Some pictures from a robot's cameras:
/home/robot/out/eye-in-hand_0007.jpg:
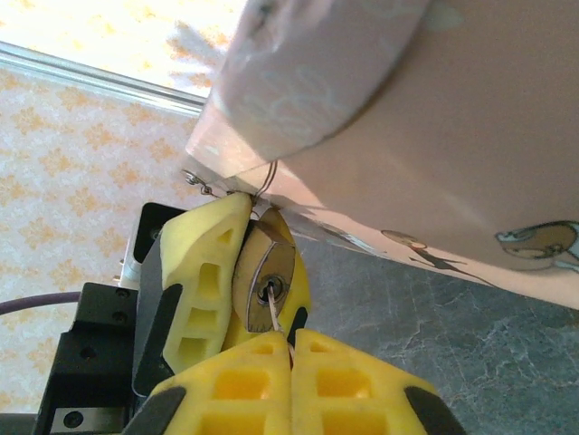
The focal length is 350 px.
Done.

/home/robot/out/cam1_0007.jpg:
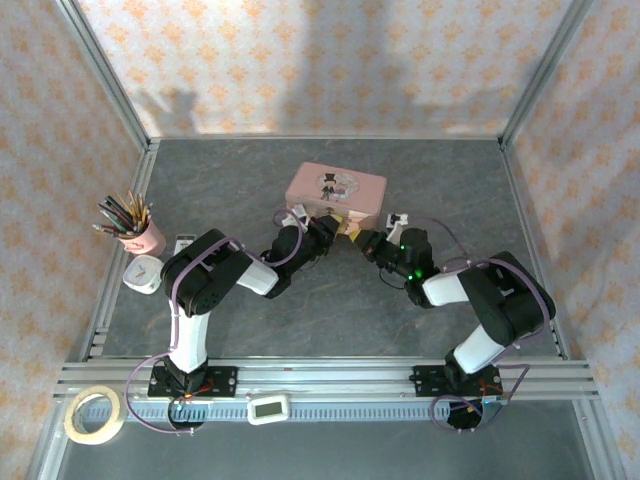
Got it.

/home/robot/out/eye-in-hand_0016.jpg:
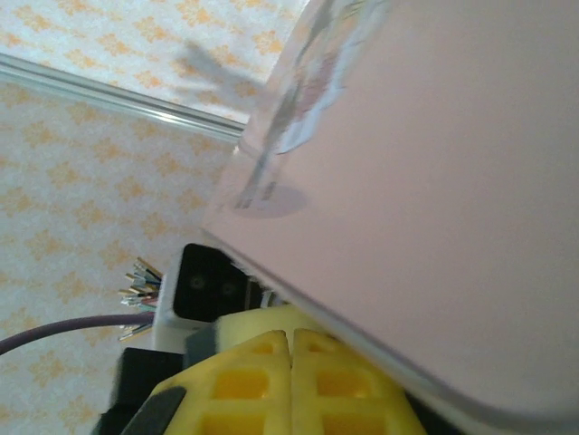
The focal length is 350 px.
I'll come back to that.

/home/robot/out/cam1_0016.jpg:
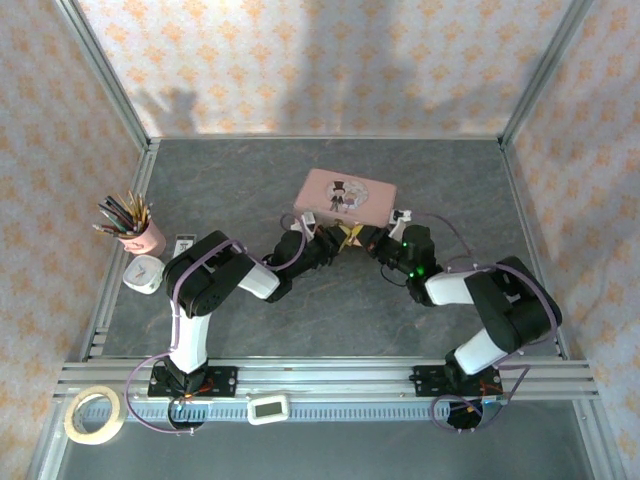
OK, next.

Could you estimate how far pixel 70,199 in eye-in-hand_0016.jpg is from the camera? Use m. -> 0.692 m or so.
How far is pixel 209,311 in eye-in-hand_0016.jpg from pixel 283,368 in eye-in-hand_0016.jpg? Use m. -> It comes to 0.120 m.
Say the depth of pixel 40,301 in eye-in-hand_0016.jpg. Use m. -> Looks like 0.633 m.
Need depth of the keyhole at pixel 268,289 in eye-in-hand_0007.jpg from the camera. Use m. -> About 0.115 m from the camera.
